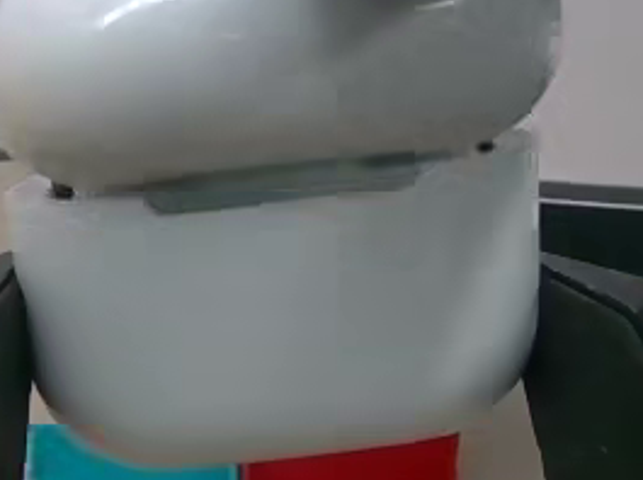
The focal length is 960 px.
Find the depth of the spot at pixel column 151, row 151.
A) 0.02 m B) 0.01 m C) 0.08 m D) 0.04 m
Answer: C
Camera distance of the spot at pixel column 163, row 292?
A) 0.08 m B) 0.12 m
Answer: A
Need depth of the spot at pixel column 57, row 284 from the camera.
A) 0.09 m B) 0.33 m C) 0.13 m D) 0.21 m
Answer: A
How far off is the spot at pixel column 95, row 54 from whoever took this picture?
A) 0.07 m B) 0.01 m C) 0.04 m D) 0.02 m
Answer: A
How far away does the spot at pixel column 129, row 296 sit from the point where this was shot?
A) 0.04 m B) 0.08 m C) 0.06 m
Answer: B
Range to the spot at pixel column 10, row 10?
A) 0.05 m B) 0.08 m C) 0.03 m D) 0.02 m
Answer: B
